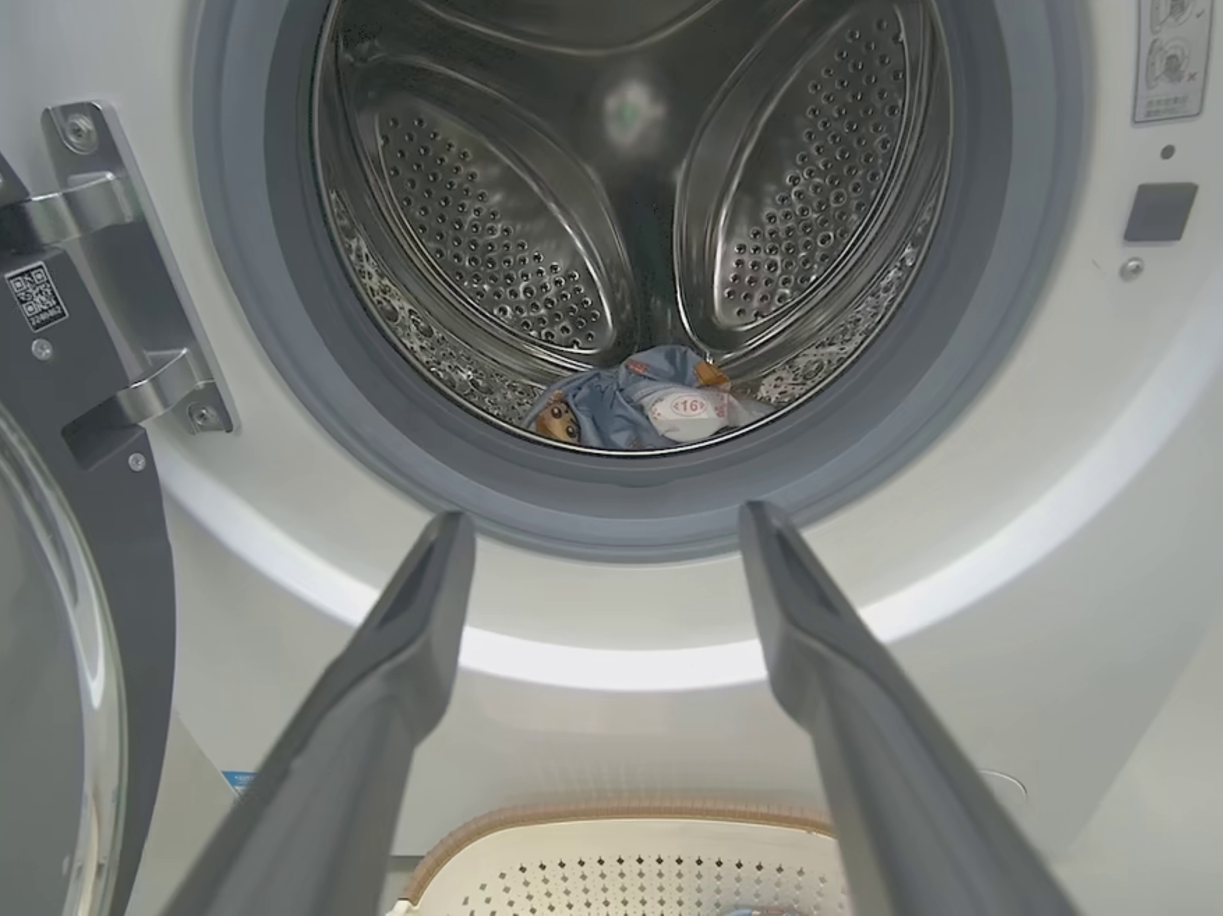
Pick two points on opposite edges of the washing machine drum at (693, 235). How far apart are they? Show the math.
Actual size ≈ 32.8 cm
Edges: (215, 235), (1054, 235)
Size in the image = 1054 - 215 = 839 px
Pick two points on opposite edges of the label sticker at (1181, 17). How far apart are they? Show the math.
Actual size ≈ 2.4 cm
Edges: (1139, 17), (1211, 18)
Size in the image = sqrt((1211 - 1139)^2 + (18 - 17)^2) = 72 px
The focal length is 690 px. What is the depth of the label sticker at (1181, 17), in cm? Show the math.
Depth = focal length * actual size / size in the image = 690 * 2.4 / 72 = 23.0 cm
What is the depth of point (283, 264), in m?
0.272
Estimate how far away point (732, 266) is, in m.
0.621
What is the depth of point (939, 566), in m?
0.348
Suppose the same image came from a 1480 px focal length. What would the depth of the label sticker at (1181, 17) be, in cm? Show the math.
Depth = focal length * actual size / size in the image = 1480 * 2.4 / 72 = 49.3 cm
